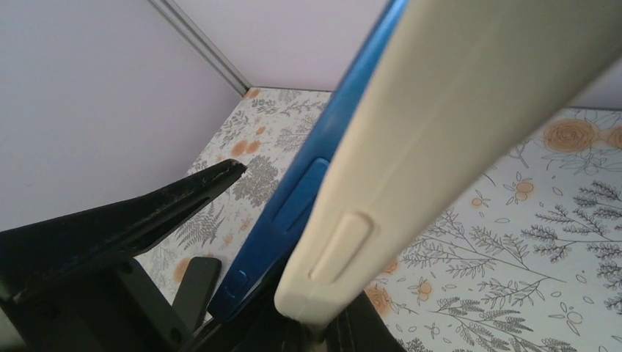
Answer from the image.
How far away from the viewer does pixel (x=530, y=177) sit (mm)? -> Approximately 291mm
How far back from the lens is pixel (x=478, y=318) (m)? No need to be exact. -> Approximately 0.26m
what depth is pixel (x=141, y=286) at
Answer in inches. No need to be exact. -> Approximately 6in
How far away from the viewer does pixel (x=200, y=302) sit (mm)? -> Approximately 429mm
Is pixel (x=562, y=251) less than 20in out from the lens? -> Yes
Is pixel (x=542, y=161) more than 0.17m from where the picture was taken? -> Yes
